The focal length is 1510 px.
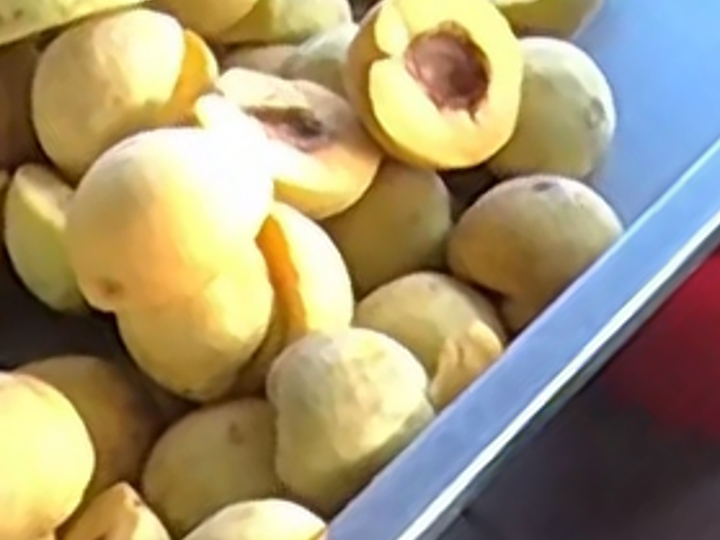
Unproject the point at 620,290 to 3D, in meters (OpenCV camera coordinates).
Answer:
(0.087, 0.007, 0.500)

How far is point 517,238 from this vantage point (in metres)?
0.542

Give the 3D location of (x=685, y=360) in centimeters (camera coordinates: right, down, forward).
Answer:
(20.5, 5.7, 94.8)

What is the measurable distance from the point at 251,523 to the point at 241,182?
0.412ft

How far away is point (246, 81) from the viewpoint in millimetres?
568

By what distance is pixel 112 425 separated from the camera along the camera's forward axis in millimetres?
516

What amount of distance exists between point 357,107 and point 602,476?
46.8 centimetres

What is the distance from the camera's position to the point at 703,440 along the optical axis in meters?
0.983

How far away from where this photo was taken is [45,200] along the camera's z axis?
1.796ft

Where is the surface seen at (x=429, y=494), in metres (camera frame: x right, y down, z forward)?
(0.021, 0.068, 0.459)

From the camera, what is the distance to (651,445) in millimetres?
973

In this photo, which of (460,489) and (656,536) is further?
(656,536)

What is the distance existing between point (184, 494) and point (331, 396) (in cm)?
5.9

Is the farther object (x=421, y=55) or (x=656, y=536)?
(x=656, y=536)

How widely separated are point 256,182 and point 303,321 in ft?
0.167

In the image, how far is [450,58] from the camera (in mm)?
563

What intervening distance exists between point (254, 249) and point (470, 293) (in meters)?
0.086

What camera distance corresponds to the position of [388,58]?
55.1cm

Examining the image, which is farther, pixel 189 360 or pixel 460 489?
pixel 189 360

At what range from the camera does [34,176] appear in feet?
1.852

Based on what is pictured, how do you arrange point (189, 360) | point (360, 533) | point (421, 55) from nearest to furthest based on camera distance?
point (360, 533) < point (189, 360) < point (421, 55)

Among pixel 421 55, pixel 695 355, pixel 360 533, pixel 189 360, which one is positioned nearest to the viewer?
pixel 360 533

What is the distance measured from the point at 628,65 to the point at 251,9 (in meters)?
0.173
